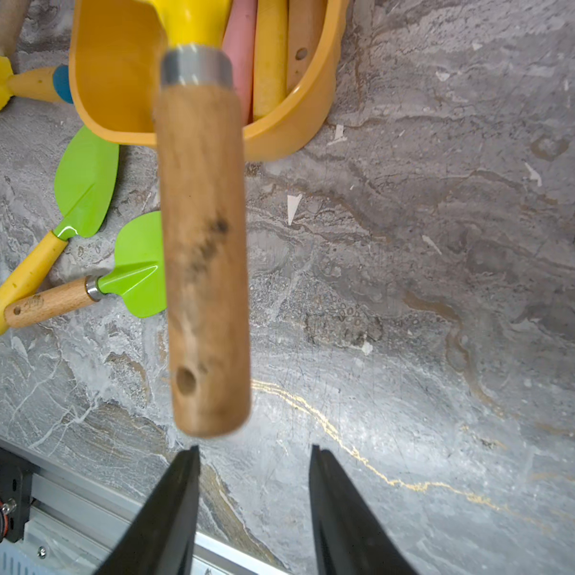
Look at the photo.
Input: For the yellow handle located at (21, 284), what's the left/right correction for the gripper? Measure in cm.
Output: It comes to 20.6 centimetres left.
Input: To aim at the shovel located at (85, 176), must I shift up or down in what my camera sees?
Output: Shift up.
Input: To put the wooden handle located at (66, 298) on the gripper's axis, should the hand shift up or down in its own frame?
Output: You'd move down.
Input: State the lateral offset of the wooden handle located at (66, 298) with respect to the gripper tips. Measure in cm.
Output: Probably 15.6 centimetres left.
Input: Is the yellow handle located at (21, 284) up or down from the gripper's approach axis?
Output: It's down in the gripper's frame.
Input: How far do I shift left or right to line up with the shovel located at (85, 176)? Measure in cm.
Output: Maybe 14.9 centimetres left.
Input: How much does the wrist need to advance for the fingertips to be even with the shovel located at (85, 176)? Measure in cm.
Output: Estimated 22.1 centimetres.
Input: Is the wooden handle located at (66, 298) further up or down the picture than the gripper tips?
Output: The wooden handle located at (66, 298) is further up in the picture.
